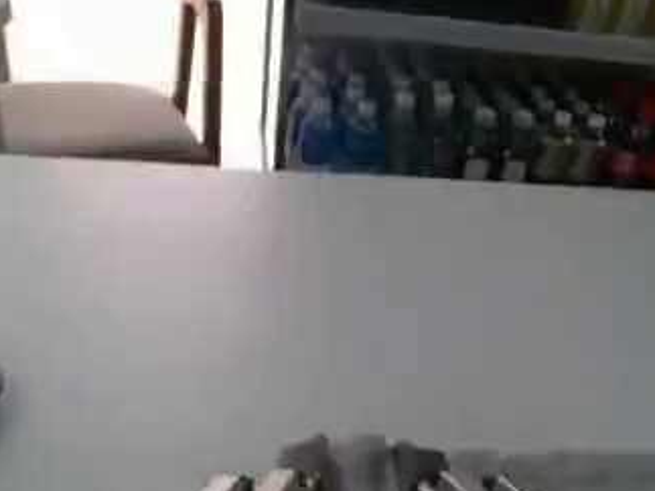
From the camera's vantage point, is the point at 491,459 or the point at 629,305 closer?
the point at 491,459

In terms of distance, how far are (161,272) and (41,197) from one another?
9.6 centimetres

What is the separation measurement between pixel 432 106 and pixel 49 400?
1023 millimetres

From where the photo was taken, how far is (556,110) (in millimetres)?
1247

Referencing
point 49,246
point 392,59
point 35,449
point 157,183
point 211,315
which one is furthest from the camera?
point 392,59

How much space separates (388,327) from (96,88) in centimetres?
117.4

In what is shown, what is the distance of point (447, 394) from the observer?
0.259 m

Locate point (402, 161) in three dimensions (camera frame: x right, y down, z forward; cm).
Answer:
(13.3, -14.6, 120.1)

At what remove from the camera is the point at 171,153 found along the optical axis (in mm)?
1163

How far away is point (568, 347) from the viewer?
294 mm

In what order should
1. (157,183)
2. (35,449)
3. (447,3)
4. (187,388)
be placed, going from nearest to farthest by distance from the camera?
1. (35,449)
2. (187,388)
3. (157,183)
4. (447,3)

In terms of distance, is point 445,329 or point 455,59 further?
point 455,59

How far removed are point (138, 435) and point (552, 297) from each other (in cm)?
20.7

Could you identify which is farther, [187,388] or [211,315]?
[211,315]

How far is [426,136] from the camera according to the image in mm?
1186

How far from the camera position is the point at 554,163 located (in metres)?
1.237

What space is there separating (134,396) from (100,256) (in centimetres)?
9.6

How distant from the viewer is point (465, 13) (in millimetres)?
1118

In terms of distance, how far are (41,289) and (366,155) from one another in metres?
0.941

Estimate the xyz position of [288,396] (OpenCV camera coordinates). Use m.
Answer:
(-0.014, 0.057, 0.248)

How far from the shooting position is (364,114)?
1170 mm

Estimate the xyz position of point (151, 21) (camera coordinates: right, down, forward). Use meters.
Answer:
(-0.416, -0.526, 1.621)

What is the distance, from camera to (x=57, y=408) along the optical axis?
23.0cm
